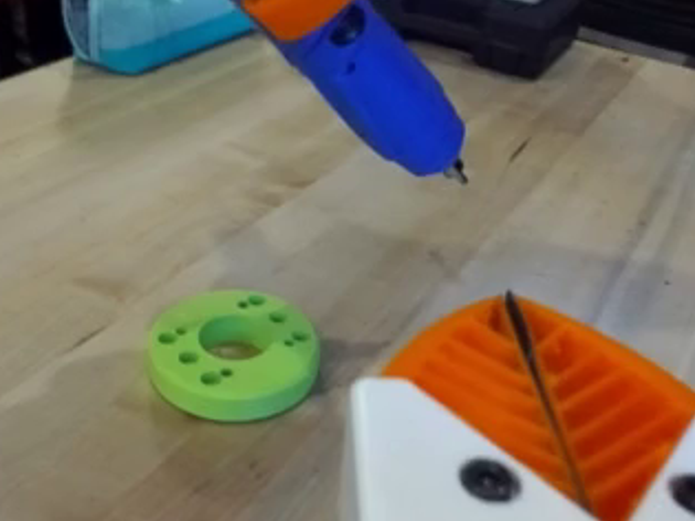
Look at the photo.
Depth of pixel (38,261) from the viewer? In inches, please. Digits only.
19.1
dist pixel (312,135) to pixel (38,261)? In inches, please. Digits only.
10.5
Estimate depth: pixel (605,160). In inches, please. Digits only.
27.2
